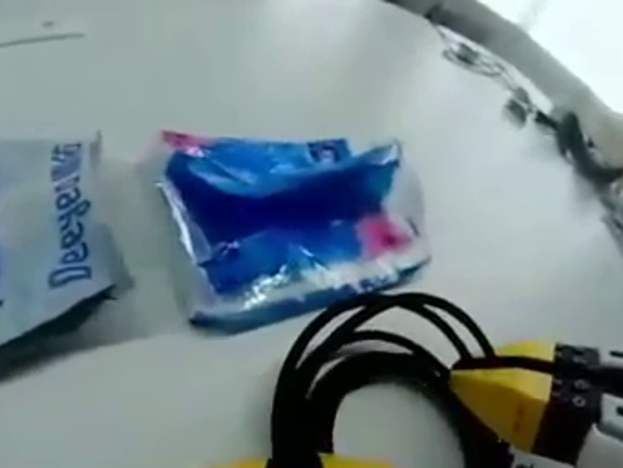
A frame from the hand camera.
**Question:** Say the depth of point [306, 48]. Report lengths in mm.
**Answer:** 391 millimetres from the camera.

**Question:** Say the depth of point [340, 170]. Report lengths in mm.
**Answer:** 186 millimetres from the camera.

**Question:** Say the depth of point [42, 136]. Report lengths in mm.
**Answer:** 173 millimetres from the camera.

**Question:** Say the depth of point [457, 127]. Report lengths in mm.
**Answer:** 415 millimetres from the camera.

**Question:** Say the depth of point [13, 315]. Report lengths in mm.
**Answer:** 99 millimetres from the camera.

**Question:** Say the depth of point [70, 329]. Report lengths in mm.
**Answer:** 118 millimetres from the camera.

